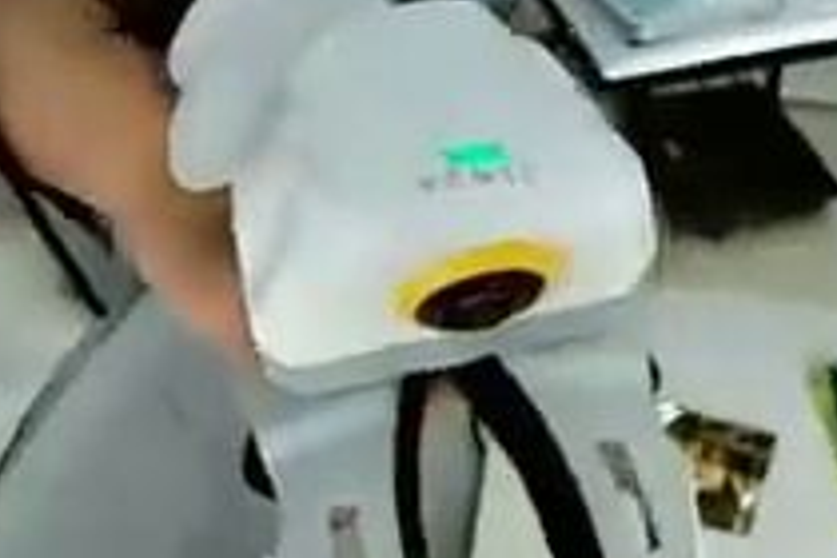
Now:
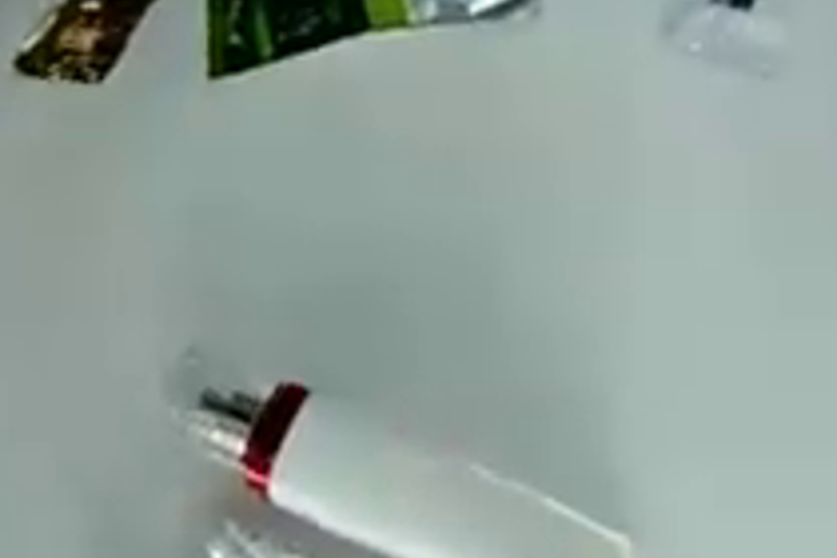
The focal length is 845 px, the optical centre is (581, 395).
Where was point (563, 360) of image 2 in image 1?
out of view
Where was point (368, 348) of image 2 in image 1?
out of view
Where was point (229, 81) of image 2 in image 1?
out of view
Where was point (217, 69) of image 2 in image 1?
out of view
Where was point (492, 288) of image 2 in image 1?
out of view
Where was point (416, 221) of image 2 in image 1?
out of view
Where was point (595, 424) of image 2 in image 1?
out of view
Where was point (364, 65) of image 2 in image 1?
out of view
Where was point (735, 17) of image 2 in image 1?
out of view
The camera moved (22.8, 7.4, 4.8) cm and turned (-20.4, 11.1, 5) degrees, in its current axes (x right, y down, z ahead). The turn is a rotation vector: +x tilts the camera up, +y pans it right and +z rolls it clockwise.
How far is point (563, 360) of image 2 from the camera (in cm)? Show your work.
In image 1: out of view, so can't triangulate
Depth ≈ 31.4 cm
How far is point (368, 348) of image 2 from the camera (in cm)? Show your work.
In image 1: out of view, so can't triangulate
Depth ≈ 30.8 cm
